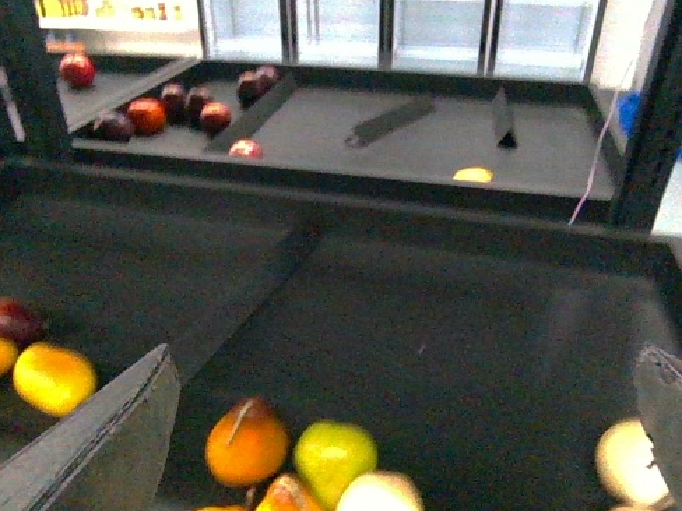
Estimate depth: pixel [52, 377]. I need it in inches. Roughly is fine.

24 in

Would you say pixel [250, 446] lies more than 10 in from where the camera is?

yes

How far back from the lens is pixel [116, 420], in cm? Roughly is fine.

8 cm

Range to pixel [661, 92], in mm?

745 mm

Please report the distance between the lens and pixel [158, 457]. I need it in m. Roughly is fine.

0.09 m

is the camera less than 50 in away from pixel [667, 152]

yes

